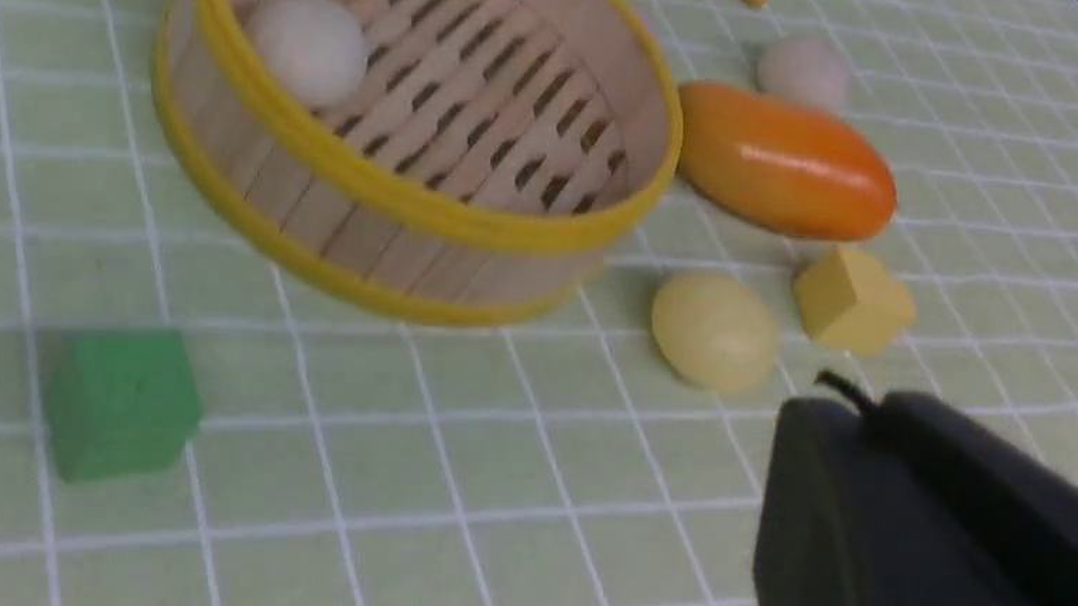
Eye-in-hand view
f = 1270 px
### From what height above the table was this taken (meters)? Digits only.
0.349

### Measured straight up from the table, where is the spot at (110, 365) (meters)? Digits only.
0.033

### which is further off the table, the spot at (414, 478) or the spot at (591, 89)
spot at (591, 89)

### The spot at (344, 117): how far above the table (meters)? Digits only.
0.030

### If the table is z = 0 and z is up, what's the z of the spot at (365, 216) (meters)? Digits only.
0.046

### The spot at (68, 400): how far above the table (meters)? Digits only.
0.020

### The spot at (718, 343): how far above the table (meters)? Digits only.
0.032

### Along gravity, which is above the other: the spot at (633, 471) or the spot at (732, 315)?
spot at (732, 315)

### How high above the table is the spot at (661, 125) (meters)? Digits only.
0.063

